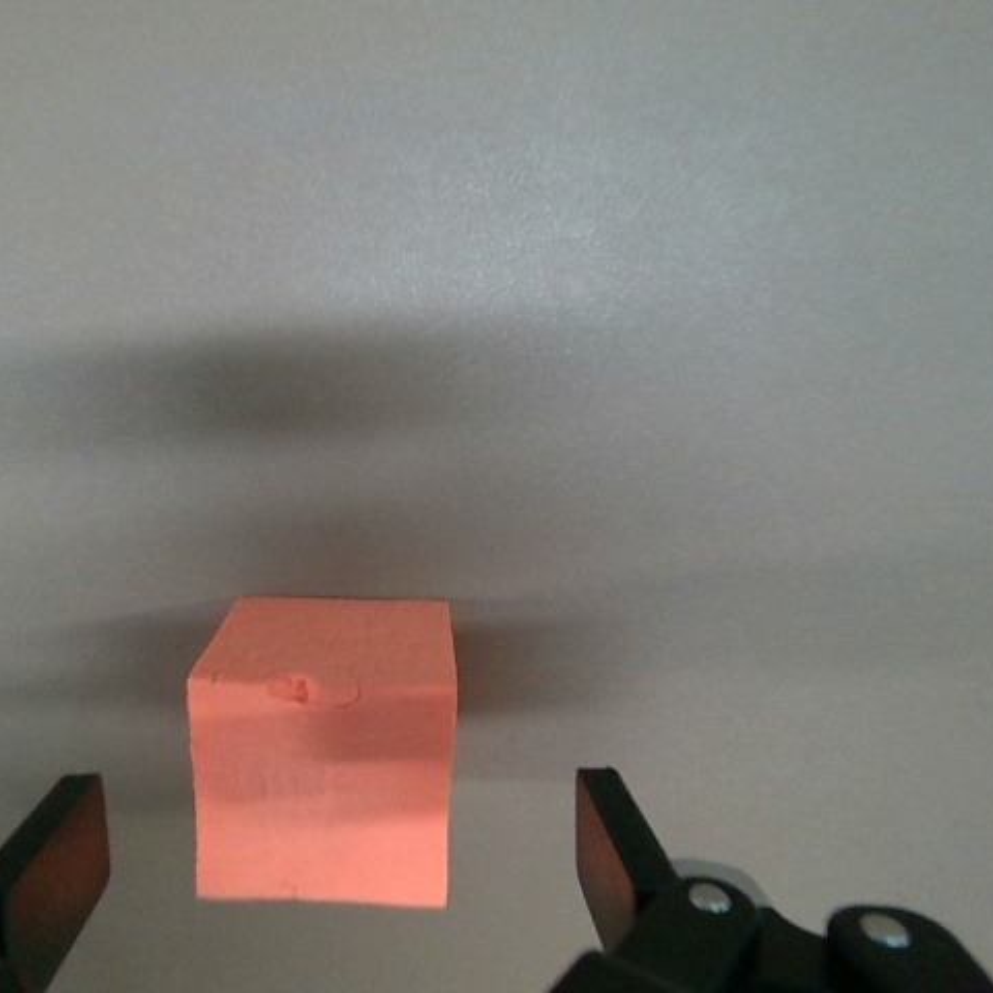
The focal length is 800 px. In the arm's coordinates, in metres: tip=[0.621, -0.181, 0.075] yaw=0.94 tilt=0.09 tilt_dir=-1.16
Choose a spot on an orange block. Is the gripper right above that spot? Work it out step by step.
Orange block: pixel (323, 756)
Where the gripper would land: (350, 754)
Error right in the picture ≈ -0.006 m
Error up in the picture ≈ -0.001 m
Picture right, in the arm's axes = (cos(yaw), sin(yaw)) = (cos(0.94), sin(0.94)) = (0.590, 0.808)
Picture up, in the arm's axes = (-sin(yaw), cos(yaw)) = (-0.808, 0.590)
Move = error right × picture right + error up × picture up = -0.006 × (0.590, 0.808) + (-0.001) × (-0.808, 0.590) = (-0.003, -0.005) m
New position = tip + move = (0.621, -0.181) + (-0.003, -0.005) = (0.618, -0.186) m
Length of the move = √((-0.003)² + (-0.005)²) = 0.006 m
Lined up (within 0.02 m)? 0.006 < 0.02, so yes
